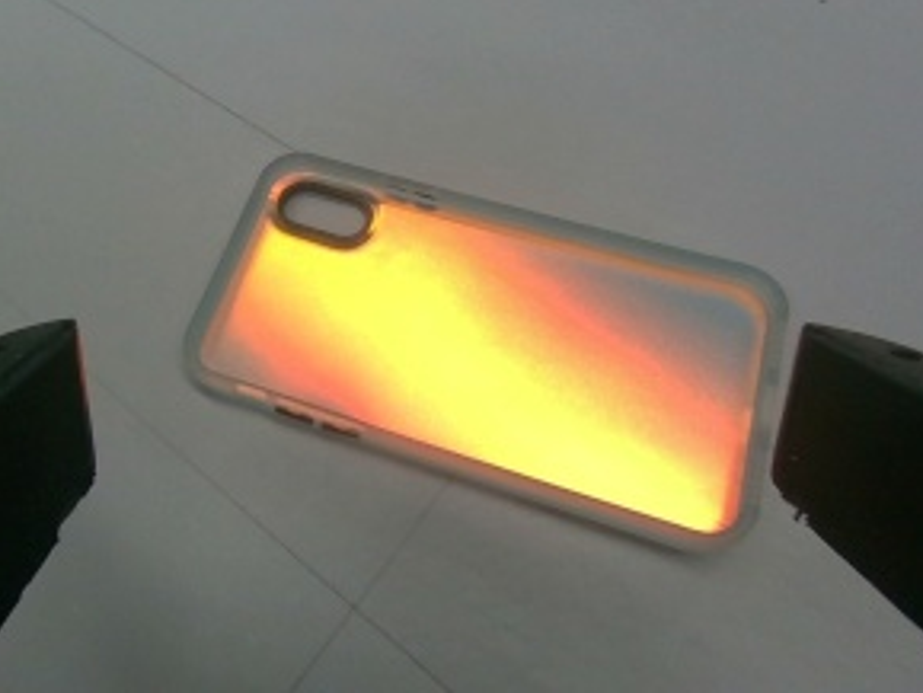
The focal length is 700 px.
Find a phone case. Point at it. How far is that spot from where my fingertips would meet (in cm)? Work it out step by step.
Where the fingertips would meet: pixel (421, 349), depth ≈ 11.2 cm
Phone case: pixel (490, 365), depth ≈ 18.6 cm
Ahead = object depth - fingertip depth = 18.6 - 11.2 = 7.4 cm
Right of the fingertips ≈ 2.4 cm
Down from the fingertips ≈ 0.9 cm
Distance = sqrt(ahead^2 + right^2 + down^2) = sqrt(7.4^2 + 2.4^2 + 0.9^2) = 7.8 cm
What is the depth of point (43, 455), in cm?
7.9
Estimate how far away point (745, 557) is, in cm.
16.1
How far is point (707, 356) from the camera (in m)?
0.18
